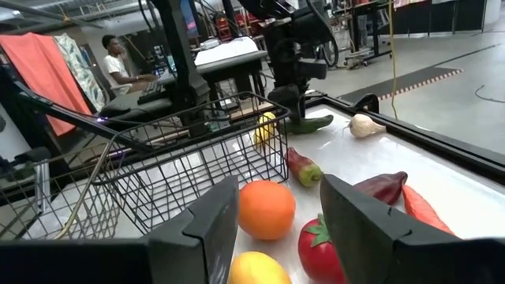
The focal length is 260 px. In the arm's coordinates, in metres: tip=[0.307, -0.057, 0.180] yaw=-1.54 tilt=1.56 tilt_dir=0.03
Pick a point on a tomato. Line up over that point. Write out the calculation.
Tomato: pixel (319, 260)
Spot straight below the gripper: below the image
Gap right in the image ≈ 0.017 m
Gap up in the image ≈ 0.080 m
Image right, in the arm's axes = (cos(yaw), sin(yaw)) = (cos(-1.54), sin(-1.54)) = (0.031, -1.000)
Image up, in the arm's axes = (-sin(yaw), cos(yaw)) = (1.000, 0.031)
Move = gap right * image right + gap up * image up = 0.017 * (0.031, -1.000) + 0.080 * (1.000, 0.031) = (0.081, -0.015) m
Target = tip + move = (0.307, -0.057) + (0.081, -0.015) = (0.388, -0.072) m
Length of the move = sqrt(0.081^2 + (-0.015)^2) = 0.082 m
Lined up before the move (within 0.02 m)? 0.082 >= 0.02, so no
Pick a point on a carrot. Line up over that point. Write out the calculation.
Carrot: pixel (420, 210)
Spot straight below the gripper: below the image
Gap right in the image ≈ 0.141 m
Gap up in the image ≈ 0.142 m
Image right, in the arm's axes = (cos(yaw), sin(yaw)) = (cos(-1.54), sin(-1.54)) = (0.031, -1.000)
Image up, in the arm's axes = (-sin(yaw), cos(yaw)) = (1.000, 0.031)
Move = gap right * image right + gap up * image up = 0.141 * (0.031, -1.000) + 0.142 * (1.000, 0.031) = (0.146, -0.137) m
Target = tip + move = (0.307, -0.057) + (0.146, -0.137) = (0.453, -0.194) m
Length of the move = sqrt(0.146^2 + (-0.137)^2) = 0.200 m
Lined up before the move (within 0.02 m)? 0.200 >= 0.02, so no
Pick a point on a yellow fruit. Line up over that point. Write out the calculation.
Yellow fruit: pixel (256, 269)
Spot straight below the gripper: below the image
Gap right in the image ≈ -0.040 m
Gap up in the image ≈ 0.082 m
Image right, in the arm's axes = (cos(yaw), sin(yaw)) = (cos(-1.54), sin(-1.54)) = (0.031, -1.000)
Image up, in the arm's axes = (-sin(yaw), cos(yaw)) = (1.000, 0.031)
Move = gap right * image right + gap up * image up = -0.040 * (0.031, -1.000) + 0.082 * (1.000, 0.031) = (0.081, 0.043) m
Target = tip + move = (0.307, -0.057) + (0.081, 0.043) = (0.388, -0.014) m
Length of the move = sqrt(0.081^2 + 0.043^2) = 0.092 m
Lined up before the move (within 0.02 m)? 0.092 >= 0.02, so no
